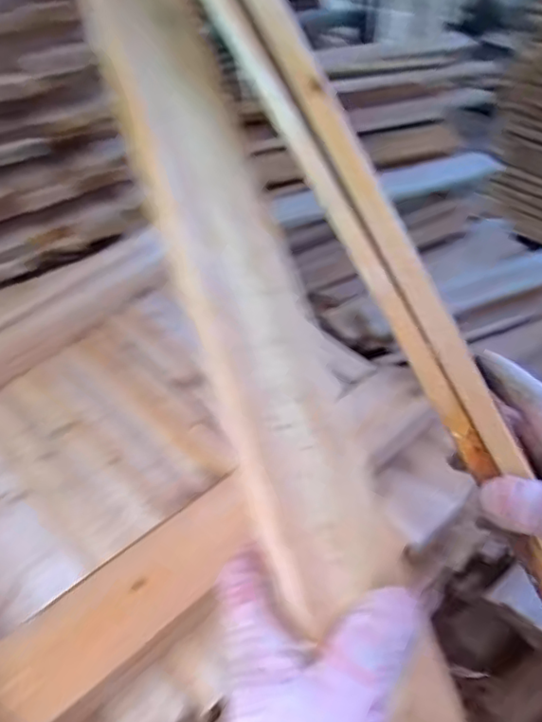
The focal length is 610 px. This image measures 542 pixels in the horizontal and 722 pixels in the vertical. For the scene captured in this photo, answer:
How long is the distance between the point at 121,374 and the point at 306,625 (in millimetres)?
367

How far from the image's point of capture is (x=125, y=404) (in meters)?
0.549

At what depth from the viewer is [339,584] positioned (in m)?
0.275

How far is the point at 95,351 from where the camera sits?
1.998 ft

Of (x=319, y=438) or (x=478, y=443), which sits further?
(x=478, y=443)

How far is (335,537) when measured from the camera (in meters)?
0.285

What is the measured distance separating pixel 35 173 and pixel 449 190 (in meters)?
0.794

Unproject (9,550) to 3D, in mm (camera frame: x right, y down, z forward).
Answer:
(-193, 140, 449)

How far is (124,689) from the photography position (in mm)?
367

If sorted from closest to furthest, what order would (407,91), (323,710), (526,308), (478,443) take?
(323,710) → (478,443) → (526,308) → (407,91)

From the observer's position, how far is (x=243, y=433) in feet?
0.944

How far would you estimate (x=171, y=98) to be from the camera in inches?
13.14

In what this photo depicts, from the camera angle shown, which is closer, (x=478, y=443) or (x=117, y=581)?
(x=478, y=443)

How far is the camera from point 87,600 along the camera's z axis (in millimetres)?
403

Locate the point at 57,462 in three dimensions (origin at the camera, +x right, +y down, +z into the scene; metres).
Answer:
(-0.176, 0.084, 0.504)

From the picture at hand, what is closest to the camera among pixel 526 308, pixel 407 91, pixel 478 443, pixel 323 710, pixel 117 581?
pixel 323 710

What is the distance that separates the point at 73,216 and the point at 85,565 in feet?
1.332

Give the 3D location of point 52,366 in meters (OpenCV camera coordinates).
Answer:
(-0.211, 0.005, 0.591)

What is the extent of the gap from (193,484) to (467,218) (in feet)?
2.735

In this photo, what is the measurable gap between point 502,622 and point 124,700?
1.949 ft

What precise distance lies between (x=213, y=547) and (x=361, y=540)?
0.148m

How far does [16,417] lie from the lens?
0.536 metres

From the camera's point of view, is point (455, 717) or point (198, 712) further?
point (198, 712)
